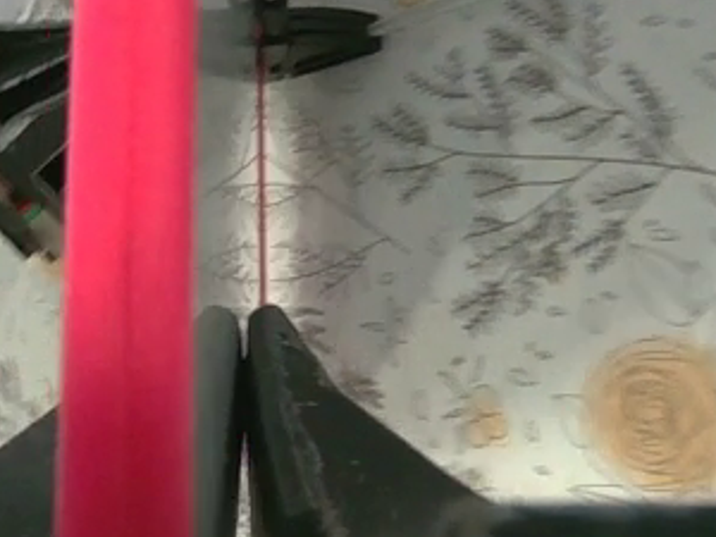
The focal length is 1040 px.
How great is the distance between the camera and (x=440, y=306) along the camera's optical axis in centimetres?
32.6

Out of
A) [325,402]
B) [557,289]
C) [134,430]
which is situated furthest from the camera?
[557,289]

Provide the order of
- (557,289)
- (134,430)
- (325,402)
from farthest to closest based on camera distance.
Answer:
1. (557,289)
2. (325,402)
3. (134,430)

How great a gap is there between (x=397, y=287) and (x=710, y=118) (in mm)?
107

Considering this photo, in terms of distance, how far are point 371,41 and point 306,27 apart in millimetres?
23

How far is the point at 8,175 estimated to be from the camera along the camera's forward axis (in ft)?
1.054

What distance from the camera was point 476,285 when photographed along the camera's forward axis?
319mm

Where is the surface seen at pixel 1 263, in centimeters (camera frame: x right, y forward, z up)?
(-17.5, 49.0, 0.2)

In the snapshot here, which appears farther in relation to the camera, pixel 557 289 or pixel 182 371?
pixel 557 289

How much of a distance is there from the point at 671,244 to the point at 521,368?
5.5 centimetres

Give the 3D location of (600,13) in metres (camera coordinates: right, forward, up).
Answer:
(0.068, 0.303, 0.073)

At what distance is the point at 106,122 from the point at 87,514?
1.00 inches

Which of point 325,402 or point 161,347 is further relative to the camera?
point 325,402

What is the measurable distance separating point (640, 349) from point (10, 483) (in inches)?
8.97

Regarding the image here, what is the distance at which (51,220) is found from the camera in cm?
34.2

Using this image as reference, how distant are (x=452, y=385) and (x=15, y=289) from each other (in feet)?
0.818

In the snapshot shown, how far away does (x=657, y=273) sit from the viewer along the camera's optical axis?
0.285 meters

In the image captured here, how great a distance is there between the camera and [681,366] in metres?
0.279

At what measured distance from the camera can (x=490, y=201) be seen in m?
0.319

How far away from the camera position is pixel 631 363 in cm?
28.6

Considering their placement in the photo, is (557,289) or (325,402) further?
(557,289)

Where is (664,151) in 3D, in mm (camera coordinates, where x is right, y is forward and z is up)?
(80, 287, 32)

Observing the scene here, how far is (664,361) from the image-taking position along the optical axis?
0.922 ft
